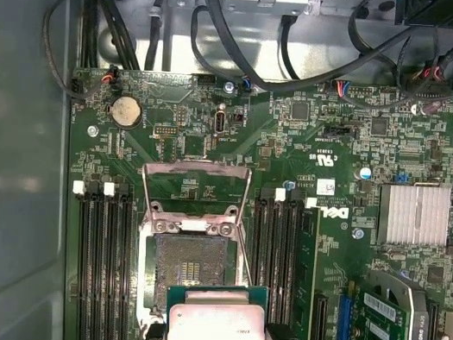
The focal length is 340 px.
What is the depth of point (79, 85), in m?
0.238
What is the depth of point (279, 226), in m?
0.245
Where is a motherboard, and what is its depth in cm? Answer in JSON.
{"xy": [208, 181], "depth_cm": 24.6}
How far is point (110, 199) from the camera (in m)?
0.235
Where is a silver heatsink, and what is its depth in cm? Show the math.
Location: (413, 211)
Endpoints: (380, 213), (448, 217)
Size in pixels = sqrt((448 - 380)**2 + (217 - 213)**2) = 68 px
Real size ~ 4.6 cm
Depth = focal length * real size / size in pixels = 340 * 4.6 / 68 = 23.0 cm
